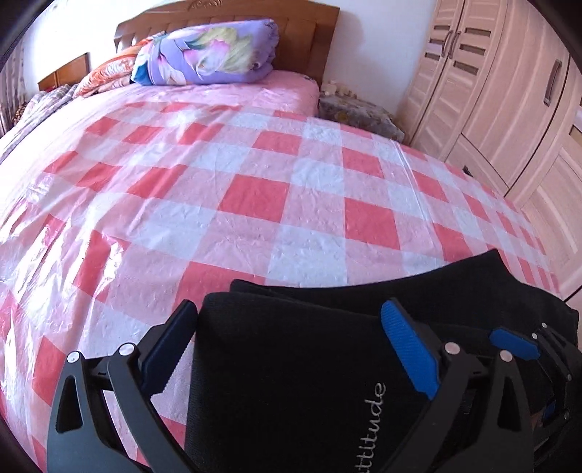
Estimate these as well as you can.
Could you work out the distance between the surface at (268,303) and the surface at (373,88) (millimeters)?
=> 1739 mm
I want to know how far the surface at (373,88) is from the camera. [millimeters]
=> 1279 mm
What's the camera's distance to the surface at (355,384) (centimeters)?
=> 9.3 cm
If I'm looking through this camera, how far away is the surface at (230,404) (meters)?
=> 0.081 m
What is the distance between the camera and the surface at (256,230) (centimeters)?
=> 18.3 cm
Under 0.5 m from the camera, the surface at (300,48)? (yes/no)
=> no
